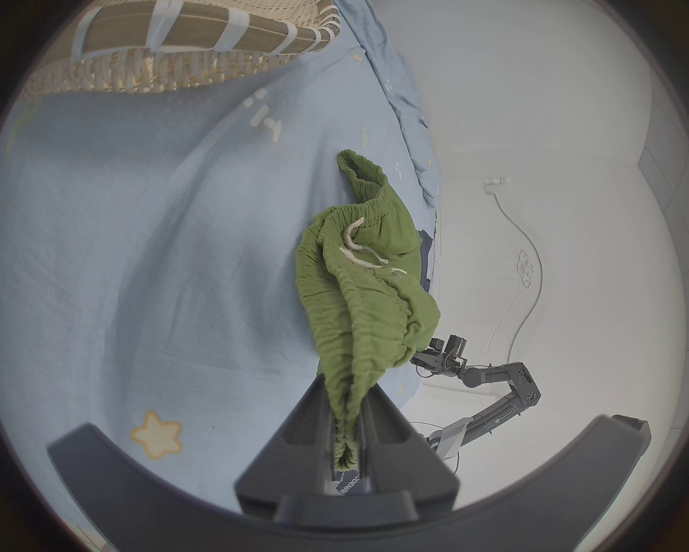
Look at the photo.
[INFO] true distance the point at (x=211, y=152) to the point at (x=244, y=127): 37 millimetres
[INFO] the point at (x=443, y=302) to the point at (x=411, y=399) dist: 547 millimetres
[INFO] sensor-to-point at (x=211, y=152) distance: 91 millimetres
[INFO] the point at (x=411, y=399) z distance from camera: 756 millimetres
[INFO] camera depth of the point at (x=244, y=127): 107 millimetres
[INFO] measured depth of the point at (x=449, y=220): 1138 millimetres
